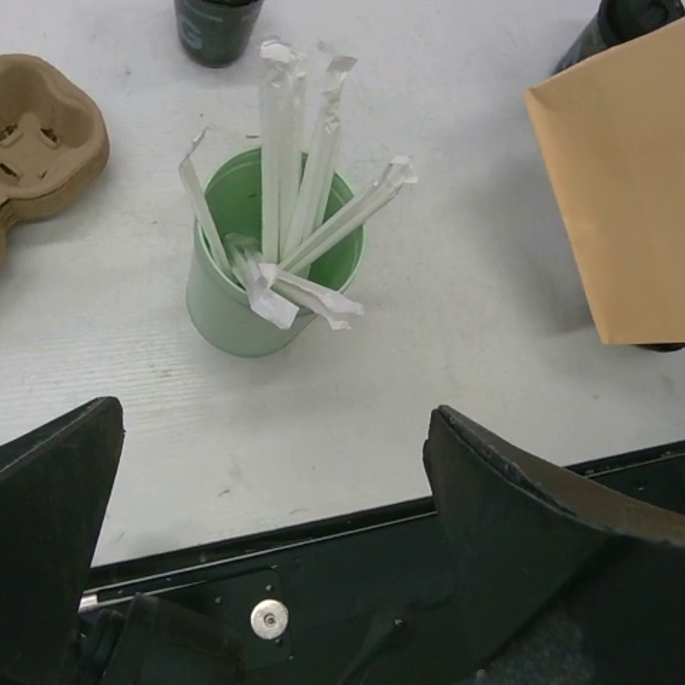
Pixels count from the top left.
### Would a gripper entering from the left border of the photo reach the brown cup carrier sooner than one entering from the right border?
yes

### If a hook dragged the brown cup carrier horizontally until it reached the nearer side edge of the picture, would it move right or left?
left

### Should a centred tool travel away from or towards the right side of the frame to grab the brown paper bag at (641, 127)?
towards

